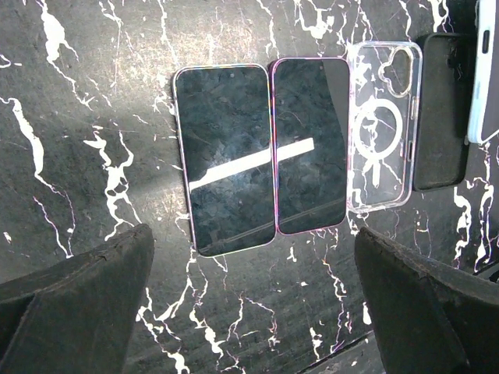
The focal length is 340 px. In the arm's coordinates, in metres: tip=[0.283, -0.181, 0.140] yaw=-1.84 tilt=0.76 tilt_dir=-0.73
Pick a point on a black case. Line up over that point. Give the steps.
Black case: pixel (449, 48)
Going straight down, the gripper lands at: (194, 183)
Offset right in the picture ≈ 0.249 m
Offset up in the picture ≈ 0.114 m
Picture right, in the arm's axes = (cos(yaw), sin(yaw)) = (cos(-1.84), sin(-1.84)) = (-0.266, -0.964)
Picture up, in the arm's axes = (-sin(yaw), cos(yaw)) = (0.964, -0.266)
Move = offset right · picture right + offset up · picture up = 0.249 · (-0.266, -0.964) + 0.114 · (0.964, -0.266) = (0.044, -0.270) m
New position = tip + move = (0.283, -0.181) + (0.044, -0.270) = (0.327, -0.451) m
Distance to move = √(0.044² + (-0.270)²) = 0.274 m
Lined up to begin with (within 0.02 m)? 0.274 ≥ 0.02, so no
